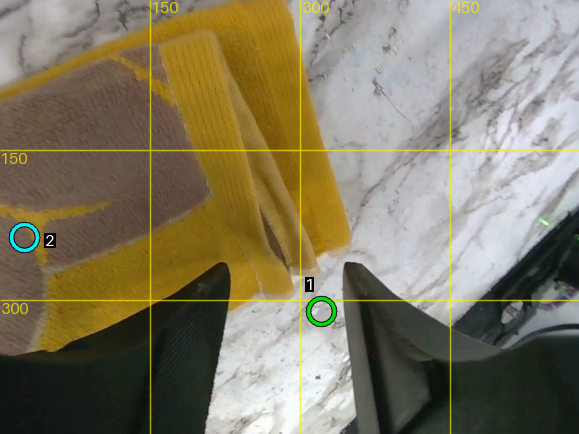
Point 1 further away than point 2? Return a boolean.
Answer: True
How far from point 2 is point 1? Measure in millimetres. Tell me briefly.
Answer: The distance of point 1 from point 2 is about 167 millimetres.
